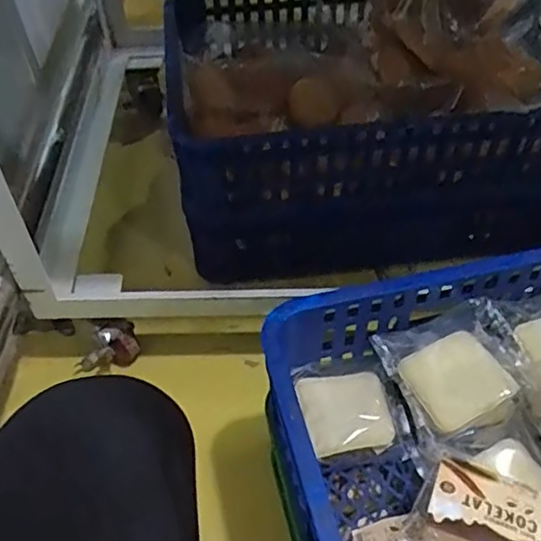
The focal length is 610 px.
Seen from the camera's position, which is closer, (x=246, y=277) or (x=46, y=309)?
(x=46, y=309)

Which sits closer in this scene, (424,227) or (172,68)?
(172,68)

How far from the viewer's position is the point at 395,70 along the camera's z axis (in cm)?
88.1

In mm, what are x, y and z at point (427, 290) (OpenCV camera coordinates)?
(158, 20, 620)

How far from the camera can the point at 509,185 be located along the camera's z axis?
2.938 ft

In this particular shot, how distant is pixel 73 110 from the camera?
0.94 meters

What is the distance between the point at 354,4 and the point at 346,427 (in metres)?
0.72

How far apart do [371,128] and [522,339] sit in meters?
0.32

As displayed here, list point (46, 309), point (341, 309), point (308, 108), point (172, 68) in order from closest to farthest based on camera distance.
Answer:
point (341, 309), point (46, 309), point (172, 68), point (308, 108)

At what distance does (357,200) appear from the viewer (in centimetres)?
87.8

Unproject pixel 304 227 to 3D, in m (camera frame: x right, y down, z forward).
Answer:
(0.049, -0.063, 0.904)

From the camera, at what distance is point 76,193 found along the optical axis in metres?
0.90

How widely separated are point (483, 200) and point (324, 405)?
454 mm

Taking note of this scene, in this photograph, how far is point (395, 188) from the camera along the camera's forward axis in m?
0.87

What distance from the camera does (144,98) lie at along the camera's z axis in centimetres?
116.1

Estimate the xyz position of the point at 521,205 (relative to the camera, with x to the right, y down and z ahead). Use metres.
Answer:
(0.374, -0.096, 0.930)

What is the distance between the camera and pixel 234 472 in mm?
788

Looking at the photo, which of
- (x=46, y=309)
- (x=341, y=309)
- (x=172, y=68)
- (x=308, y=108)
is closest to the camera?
(x=341, y=309)

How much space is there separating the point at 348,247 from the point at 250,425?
33.0 cm

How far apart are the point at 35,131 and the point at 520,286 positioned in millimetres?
713

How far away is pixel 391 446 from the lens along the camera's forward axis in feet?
2.04

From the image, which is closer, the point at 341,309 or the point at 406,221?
the point at 341,309

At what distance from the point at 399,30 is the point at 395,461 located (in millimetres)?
591
